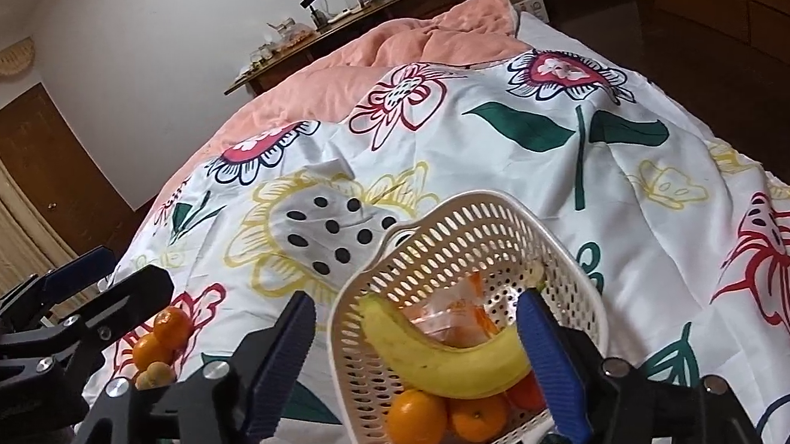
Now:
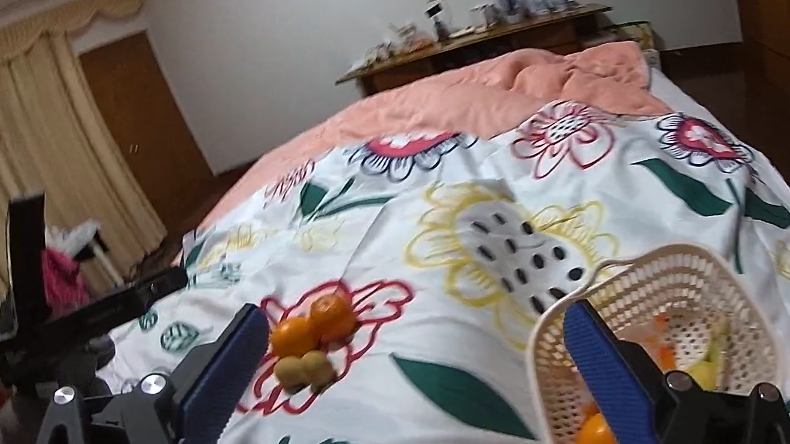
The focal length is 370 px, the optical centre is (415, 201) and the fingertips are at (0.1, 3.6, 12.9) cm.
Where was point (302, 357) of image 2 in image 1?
[148, 367]
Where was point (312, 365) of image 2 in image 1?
[153, 373]
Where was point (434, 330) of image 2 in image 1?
[234, 326]
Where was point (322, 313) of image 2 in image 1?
[161, 325]
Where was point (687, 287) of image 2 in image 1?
[501, 238]
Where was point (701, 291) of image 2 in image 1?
[515, 240]
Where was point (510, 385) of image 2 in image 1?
[308, 370]
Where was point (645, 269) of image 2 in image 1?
[439, 228]
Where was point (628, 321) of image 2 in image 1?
[444, 285]
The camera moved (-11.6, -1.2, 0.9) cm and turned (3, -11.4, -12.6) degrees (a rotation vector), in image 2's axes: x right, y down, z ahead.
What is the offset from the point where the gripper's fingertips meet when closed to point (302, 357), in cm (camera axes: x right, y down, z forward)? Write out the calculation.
Match in image 1: (148, 367)
Lens distortion: too large to triangulate
Depth by eye ≈ 25.2 cm
Right of the camera ≈ -8.5 cm
Down from the camera ≈ 11.8 cm
Offset = (right, down, depth) − fingertips = (-8.5, 11.8, 25.2) − (0.1, 3.6, 12.9) = (-8.6, 8.2, 12.3) cm
Would the fingertips close on that exact spot? no
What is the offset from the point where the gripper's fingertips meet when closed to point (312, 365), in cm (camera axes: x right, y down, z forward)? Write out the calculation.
Match in image 1: (153, 373)
Lens distortion: too large to triangulate
Depth by eye ≈ 24.5 cm
Right of the camera ≈ -7.6 cm
Down from the camera ≈ 12.1 cm
Offset = (right, down, depth) − fingertips = (-7.6, 12.1, 24.5) − (0.1, 3.6, 12.9) = (-7.7, 8.5, 11.6) cm
Would the fingertips close on that exact spot? no
